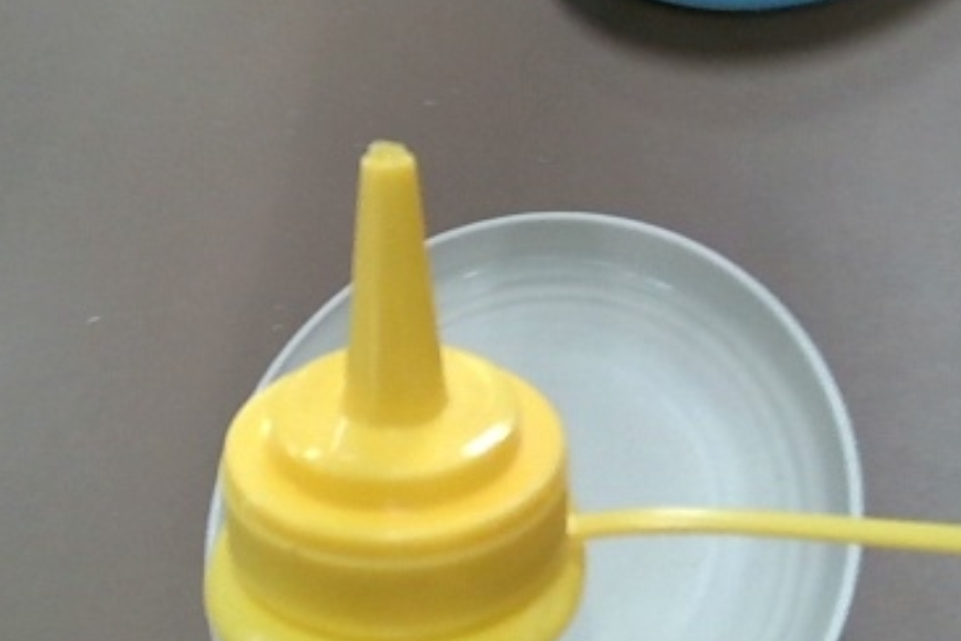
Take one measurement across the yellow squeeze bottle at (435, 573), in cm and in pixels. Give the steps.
Real size ≈ 3.8 cm
Edges: (224, 469), (557, 634)
Size in pixels = sqrt((557 - 224)^2 + (634 - 469)^2) = 372 px
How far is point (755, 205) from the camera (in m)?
0.35
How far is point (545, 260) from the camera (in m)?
0.35
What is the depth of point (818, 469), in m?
0.29
